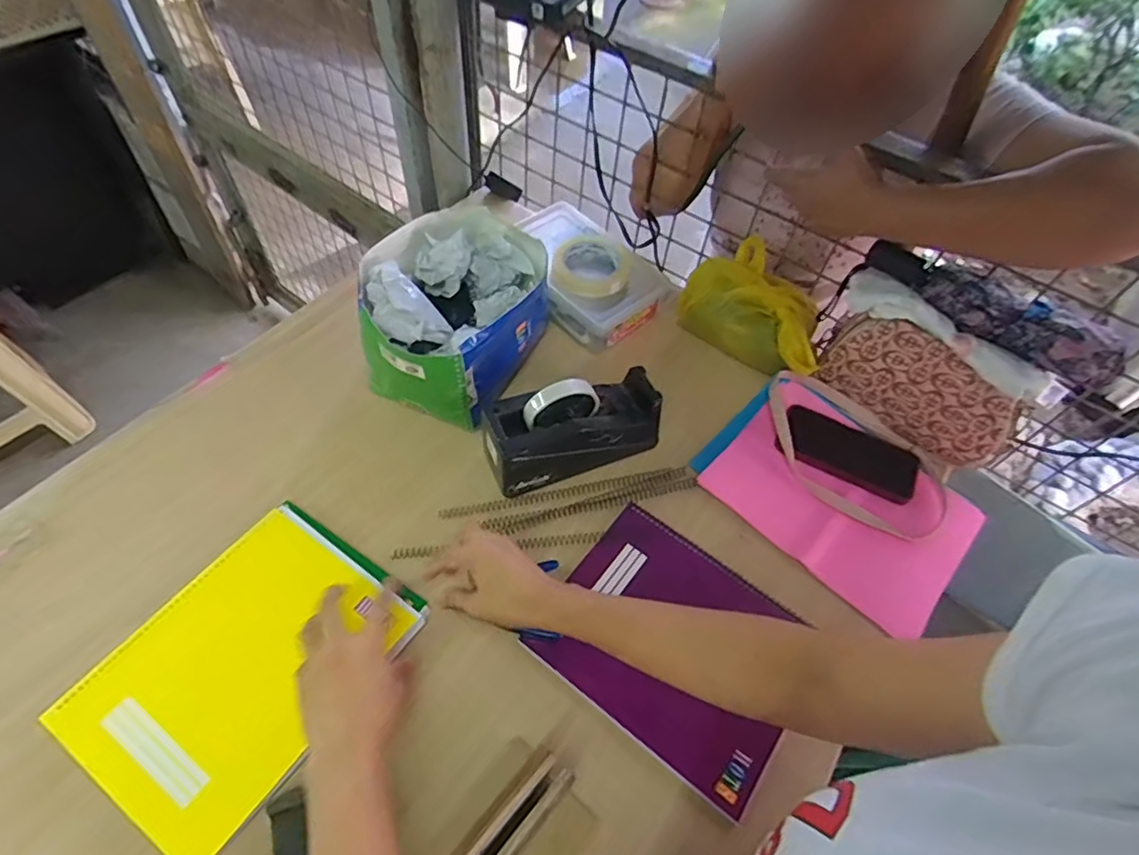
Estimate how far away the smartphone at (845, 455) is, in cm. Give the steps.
Opposite edges: (788, 426), (916, 483)
True size across the view ≈ 17.1 cm
Apparent size = √((916 − 788)² + (483 − 426)²) = 140 px
Focal length ≈ 600 px
Depth = focal length × true size / apparent size = 600 × 17.1 / 140 = 73.3 cm
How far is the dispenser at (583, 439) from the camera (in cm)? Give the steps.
Opposite edges: (487, 455), (661, 394)
True size across the view ≈ 20.7 cm
Apparent size = √((661 − 487)² + (455 − 394)²) = 184 px
Depth = focal length × true size / apparent size = 600 × 20.7 / 184 = 67.5 cm
